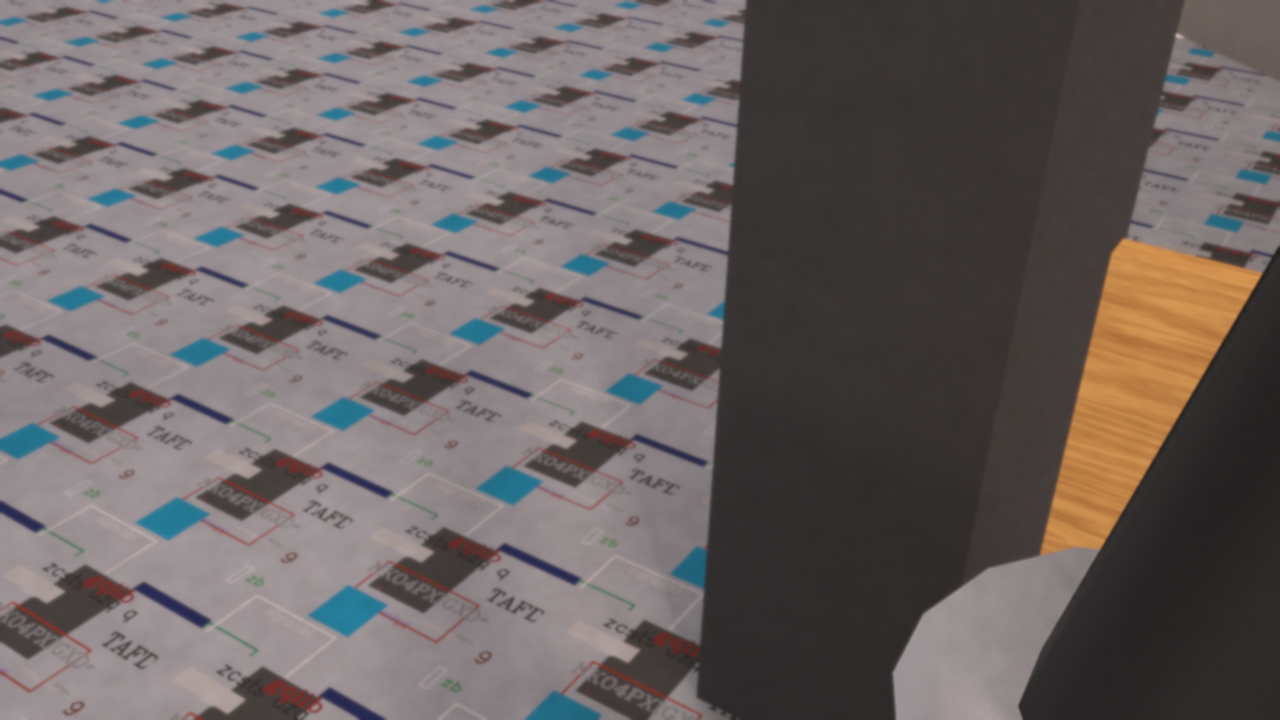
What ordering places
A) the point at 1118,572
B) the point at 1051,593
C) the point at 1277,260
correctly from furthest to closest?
the point at 1051,593
the point at 1118,572
the point at 1277,260

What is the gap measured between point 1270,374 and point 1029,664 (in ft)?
0.324

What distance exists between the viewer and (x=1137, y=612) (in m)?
0.241

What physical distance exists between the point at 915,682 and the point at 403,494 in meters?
1.686

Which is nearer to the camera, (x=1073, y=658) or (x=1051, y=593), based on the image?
(x=1073, y=658)

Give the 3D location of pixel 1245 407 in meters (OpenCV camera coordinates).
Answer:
(0.105, 0.008, 0.222)

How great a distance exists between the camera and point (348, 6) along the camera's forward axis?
4.295 metres

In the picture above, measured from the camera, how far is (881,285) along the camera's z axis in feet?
3.948

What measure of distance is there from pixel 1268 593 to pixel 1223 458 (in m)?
0.024

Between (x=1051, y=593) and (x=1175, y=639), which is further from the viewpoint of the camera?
(x=1051, y=593)

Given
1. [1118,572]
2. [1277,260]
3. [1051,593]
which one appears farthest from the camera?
[1051,593]

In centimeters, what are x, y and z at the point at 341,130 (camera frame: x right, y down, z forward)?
(-76.5, -58.8, 328.2)

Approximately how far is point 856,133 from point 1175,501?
94.9 cm

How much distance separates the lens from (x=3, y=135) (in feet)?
10.437

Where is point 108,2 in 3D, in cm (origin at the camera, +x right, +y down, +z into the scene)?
(-176.4, -118.6, 424.9)

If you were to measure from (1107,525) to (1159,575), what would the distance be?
1.418 feet

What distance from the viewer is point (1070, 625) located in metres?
0.265

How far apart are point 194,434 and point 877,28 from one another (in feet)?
4.587

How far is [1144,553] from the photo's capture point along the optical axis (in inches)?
9.57

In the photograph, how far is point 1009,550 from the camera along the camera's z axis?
147.1 centimetres

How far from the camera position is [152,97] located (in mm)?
3456

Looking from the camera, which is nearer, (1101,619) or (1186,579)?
(1186,579)

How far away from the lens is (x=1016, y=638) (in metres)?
0.296
